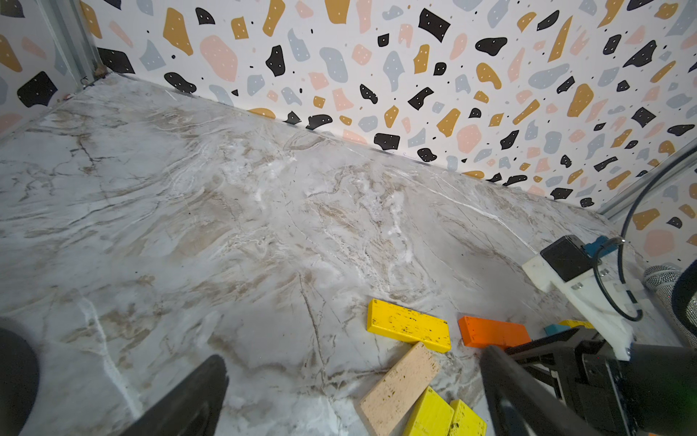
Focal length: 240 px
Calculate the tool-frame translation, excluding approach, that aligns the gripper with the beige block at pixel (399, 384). right 4.9 cm, then down 12.9 cm
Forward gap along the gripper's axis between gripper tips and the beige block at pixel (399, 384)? 7.3 cm
